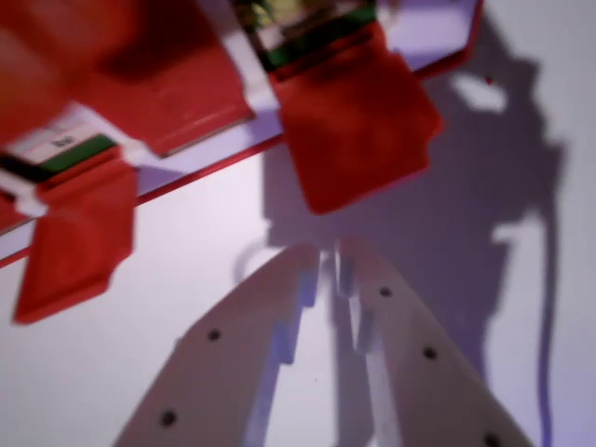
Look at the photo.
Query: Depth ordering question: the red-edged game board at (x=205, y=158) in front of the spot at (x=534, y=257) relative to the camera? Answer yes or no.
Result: yes
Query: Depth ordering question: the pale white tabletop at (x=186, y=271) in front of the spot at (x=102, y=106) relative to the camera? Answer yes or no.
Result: no
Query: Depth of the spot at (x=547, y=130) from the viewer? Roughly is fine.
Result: 9 centimeters
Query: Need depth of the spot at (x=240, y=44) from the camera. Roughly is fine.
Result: 6 centimeters
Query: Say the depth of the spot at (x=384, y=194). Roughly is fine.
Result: 10 centimeters
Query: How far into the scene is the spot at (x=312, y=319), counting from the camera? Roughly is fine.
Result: 12 centimeters
